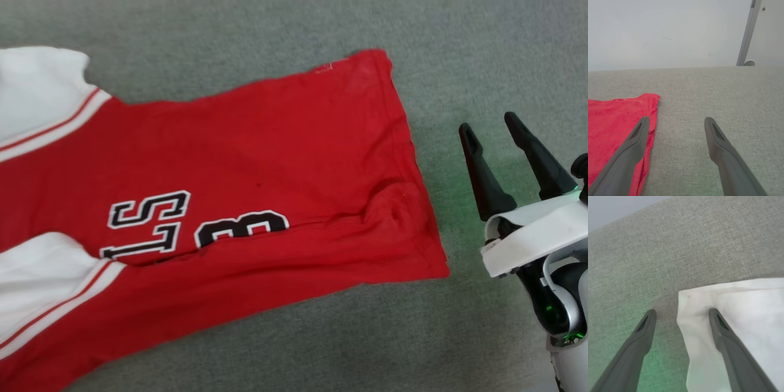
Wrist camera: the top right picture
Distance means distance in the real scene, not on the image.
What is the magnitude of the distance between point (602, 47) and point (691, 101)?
1.381ft

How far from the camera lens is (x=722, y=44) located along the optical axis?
1.590ft

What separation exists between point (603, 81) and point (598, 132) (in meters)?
0.153

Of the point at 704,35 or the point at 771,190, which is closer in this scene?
the point at 771,190

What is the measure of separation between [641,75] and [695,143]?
207mm

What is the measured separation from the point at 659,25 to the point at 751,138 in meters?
0.408

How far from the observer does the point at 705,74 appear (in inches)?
12.28

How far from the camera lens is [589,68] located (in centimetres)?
50.8

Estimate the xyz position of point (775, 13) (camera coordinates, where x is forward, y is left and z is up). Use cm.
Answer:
(47.8, -30.5, 28.8)

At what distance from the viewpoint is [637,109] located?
0.211 metres

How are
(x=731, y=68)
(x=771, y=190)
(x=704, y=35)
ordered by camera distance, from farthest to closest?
(x=704, y=35) → (x=731, y=68) → (x=771, y=190)

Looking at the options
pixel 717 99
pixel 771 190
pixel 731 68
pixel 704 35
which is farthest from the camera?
pixel 704 35

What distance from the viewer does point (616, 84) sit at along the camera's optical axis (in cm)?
28.2

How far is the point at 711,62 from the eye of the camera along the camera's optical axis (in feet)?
1.727

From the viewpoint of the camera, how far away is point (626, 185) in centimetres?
6.6

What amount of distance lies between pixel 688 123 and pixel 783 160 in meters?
0.123

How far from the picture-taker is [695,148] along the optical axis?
179mm

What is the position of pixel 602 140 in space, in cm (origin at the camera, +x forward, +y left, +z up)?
(17.9, 11.3, -5.8)

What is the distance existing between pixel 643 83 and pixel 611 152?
155 millimetres

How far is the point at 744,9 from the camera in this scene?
418mm

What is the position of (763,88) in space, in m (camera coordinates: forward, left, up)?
(0.275, -0.148, 0.019)
